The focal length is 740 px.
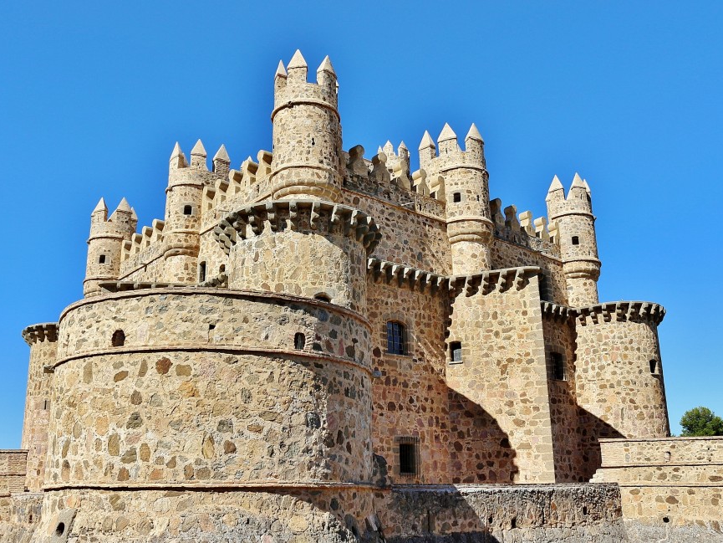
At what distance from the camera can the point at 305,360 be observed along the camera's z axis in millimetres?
10423

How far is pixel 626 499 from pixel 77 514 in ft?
51.2

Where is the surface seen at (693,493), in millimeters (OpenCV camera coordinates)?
(8968, 5985, 19873)

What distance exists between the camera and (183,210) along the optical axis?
89.5 ft

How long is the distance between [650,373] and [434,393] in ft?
27.4

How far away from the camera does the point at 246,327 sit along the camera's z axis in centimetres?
1010

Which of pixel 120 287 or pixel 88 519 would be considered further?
pixel 120 287

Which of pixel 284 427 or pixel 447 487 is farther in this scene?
pixel 447 487

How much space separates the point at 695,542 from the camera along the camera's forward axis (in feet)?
64.0

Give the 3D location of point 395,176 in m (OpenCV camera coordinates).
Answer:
(1.19, -3.31, 25.63)

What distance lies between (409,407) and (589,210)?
14.1 meters

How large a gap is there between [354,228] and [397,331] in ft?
21.8

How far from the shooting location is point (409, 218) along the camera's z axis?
2495 cm

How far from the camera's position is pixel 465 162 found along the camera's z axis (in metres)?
26.1

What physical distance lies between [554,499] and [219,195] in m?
15.9

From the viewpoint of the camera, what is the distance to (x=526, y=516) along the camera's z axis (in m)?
16.2

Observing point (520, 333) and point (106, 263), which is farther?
point (106, 263)

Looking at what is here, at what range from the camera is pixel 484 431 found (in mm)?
22414

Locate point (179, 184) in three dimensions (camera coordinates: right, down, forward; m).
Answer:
(-6.80, -3.25, 27.65)

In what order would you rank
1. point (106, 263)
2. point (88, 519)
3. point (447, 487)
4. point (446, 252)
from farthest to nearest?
1. point (106, 263)
2. point (446, 252)
3. point (447, 487)
4. point (88, 519)

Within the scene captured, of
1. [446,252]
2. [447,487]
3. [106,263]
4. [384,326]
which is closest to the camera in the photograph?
[447,487]

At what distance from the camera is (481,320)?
23258 mm

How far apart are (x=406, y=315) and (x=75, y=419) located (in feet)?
44.5
